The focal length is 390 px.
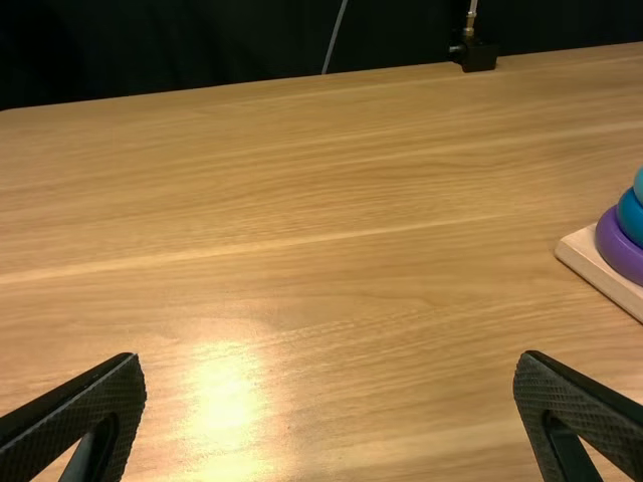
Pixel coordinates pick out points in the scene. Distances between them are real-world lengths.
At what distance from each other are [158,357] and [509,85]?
0.517 m

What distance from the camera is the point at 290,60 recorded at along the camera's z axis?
1.940ft

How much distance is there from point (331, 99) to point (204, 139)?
0.561 ft

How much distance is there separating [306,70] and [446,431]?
0.546 metres

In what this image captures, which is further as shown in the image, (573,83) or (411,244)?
(573,83)

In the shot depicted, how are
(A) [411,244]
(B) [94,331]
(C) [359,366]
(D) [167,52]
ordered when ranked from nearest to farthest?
(C) [359,366]
(B) [94,331]
(A) [411,244]
(D) [167,52]

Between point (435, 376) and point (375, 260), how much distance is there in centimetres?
9.7

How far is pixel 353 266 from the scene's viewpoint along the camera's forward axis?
0.950ft

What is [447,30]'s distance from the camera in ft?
1.935

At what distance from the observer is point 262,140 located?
44.0cm

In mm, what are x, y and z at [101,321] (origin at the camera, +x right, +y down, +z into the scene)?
(-152, 56, 266)

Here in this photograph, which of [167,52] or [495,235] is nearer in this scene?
[495,235]

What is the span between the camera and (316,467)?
0.192 meters

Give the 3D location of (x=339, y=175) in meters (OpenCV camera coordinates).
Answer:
(0.014, -0.061, 0.379)

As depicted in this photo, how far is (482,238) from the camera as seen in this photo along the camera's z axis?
0.994 feet

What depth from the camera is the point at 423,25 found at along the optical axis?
0.583m

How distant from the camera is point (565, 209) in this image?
0.322 m
